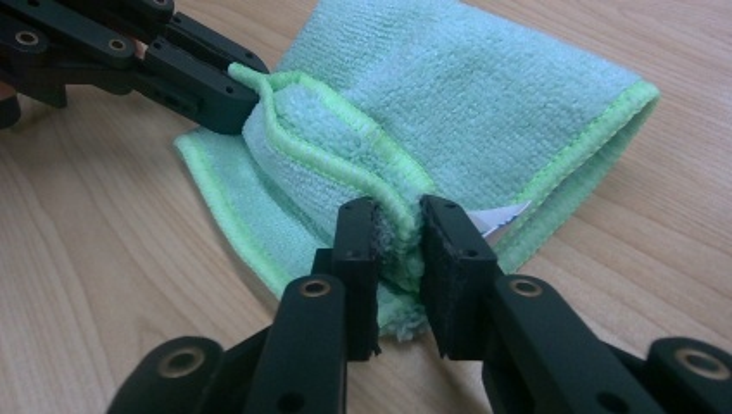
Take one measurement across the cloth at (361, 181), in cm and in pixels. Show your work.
Real span ≈ 10.2 cm
Edge pixels: (266, 281), (513, 23)
Apparent span = √((513 - 266)² + (281 - 23)²) = 357 px
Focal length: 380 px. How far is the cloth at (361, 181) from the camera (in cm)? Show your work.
Distance = focal length × real span / apparent span = 380 × 10.2 / 357 = 10.9 cm
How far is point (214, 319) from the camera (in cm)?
11.9
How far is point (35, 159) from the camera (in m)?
0.18
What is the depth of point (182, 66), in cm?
12.9
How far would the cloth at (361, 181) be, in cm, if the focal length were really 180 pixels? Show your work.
Distance = focal length × real span / apparent span = 180 × 10.2 / 357 = 5.1 cm
